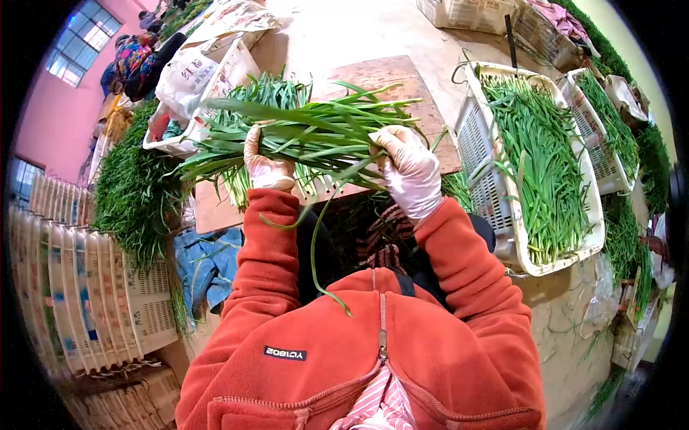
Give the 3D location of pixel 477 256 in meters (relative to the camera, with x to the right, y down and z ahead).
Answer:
(0.174, 0.051, 0.255)

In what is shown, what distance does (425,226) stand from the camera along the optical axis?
26.3 cm

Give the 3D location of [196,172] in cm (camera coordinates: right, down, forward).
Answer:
(-26.6, -8.0, 31.6)

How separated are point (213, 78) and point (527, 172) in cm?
120.9

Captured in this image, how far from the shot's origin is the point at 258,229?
0.30 metres

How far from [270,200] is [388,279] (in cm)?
24.8

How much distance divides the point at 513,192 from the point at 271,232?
0.55 meters

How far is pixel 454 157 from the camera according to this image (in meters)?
0.48

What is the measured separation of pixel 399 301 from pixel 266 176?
25.2 cm

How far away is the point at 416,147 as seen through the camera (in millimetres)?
242

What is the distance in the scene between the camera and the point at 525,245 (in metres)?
0.41

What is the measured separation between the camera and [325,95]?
0.56 meters

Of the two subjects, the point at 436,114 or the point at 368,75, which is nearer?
the point at 436,114

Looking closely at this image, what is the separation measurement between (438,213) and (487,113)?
0.46 m

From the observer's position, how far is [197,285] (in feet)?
2.88

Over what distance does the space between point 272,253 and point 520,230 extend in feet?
1.79

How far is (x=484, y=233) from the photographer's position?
1.178ft

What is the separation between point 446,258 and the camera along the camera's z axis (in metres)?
0.27

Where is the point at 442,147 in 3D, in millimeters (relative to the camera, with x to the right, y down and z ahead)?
(233, -173, 486)
